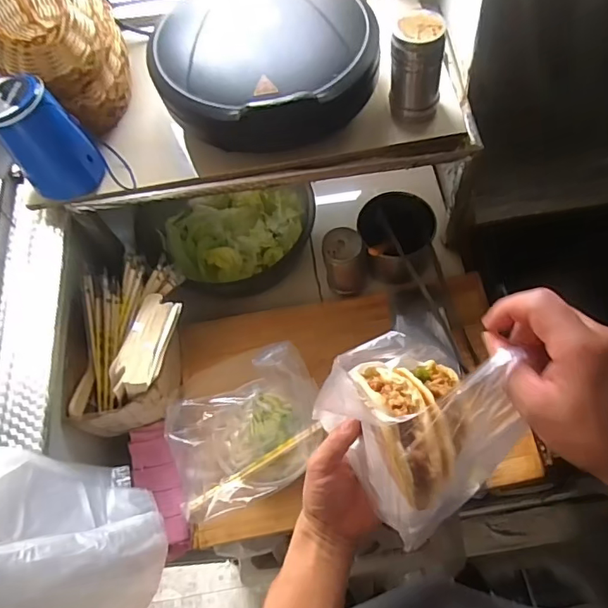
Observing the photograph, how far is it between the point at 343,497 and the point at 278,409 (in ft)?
0.832

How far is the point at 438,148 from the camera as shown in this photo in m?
0.664

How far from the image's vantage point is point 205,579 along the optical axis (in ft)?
4.589

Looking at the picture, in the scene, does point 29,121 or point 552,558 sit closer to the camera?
point 29,121

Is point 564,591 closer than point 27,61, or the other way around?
point 27,61

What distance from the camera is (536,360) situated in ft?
1.047

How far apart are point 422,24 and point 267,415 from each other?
516 millimetres

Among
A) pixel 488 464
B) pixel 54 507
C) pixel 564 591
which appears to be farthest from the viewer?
pixel 564 591

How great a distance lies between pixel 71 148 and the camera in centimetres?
64.6

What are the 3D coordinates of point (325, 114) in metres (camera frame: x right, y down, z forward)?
(0.031, -0.241, 0.654)

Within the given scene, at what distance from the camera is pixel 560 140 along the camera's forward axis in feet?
2.749

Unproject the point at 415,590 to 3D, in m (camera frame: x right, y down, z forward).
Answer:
(0.121, 0.310, 0.499)

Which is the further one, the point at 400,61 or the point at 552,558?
the point at 552,558

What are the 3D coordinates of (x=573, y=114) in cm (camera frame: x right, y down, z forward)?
(45.3, -31.5, 80.3)

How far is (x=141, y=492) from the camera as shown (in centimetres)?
50.5

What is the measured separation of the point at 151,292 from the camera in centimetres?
74.4

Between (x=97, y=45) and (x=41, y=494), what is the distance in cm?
53.3

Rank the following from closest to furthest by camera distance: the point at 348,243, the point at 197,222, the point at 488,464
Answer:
the point at 488,464
the point at 348,243
the point at 197,222

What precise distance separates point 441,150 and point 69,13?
475mm

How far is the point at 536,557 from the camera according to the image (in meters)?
1.298

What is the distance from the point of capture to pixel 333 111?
65.3cm

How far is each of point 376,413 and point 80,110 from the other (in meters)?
0.573

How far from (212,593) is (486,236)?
4.030 feet
